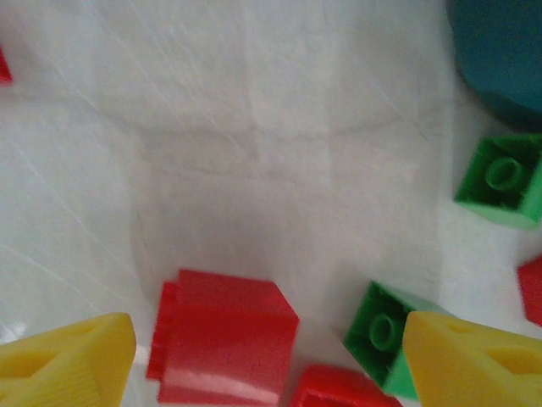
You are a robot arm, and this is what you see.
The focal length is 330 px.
> If the robot's other arm moved the green lego at 501,186 into line with this gripper, toward which side of the image would it move it?
left
> Is the red lego at 224,337 positioned on the right or on the left of the green lego at 501,186, as seen in the image?
left
> Up or down: which image direction moves the gripper toward the green lego at 501,186?
up
> Determine whether a 100 mm forward translation of the gripper moves the fingertips beyond the point level with the green lego at 501,186. (Y/N)
Y
> which way does the green lego at 501,186 move in the image to get to the red lego at 224,337, up or down?
down
